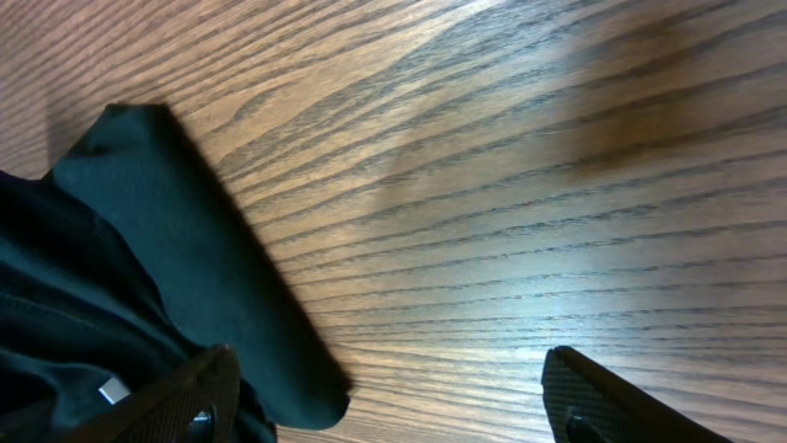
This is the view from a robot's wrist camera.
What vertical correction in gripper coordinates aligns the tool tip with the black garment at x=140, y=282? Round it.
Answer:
Move the gripper 3 centimetres down.
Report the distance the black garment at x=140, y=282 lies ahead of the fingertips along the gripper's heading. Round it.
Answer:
8 centimetres along the approach axis.
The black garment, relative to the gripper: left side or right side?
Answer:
I'd say left.
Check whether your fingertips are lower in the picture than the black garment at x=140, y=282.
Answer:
Yes.
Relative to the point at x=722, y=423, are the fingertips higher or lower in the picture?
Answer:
The fingertips are higher in the picture.
